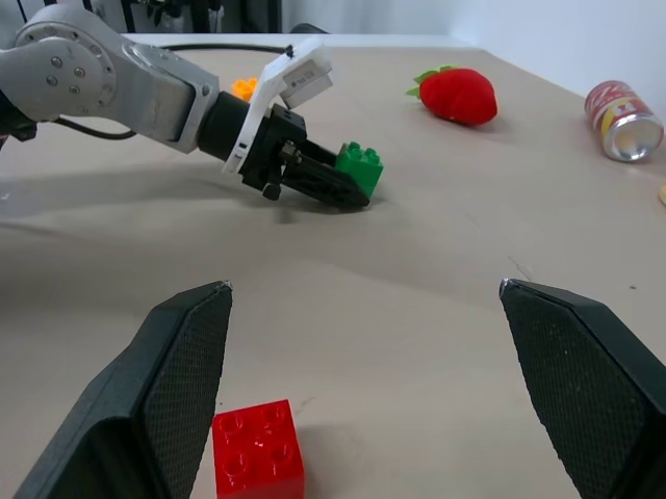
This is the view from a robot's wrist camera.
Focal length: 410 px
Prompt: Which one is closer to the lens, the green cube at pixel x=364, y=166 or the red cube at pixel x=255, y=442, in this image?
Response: The red cube is nearer.

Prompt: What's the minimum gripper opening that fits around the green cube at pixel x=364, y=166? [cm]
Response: About 3.8 cm across.

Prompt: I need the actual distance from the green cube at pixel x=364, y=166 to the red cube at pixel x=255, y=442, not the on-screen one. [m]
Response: It's about 0.225 m.

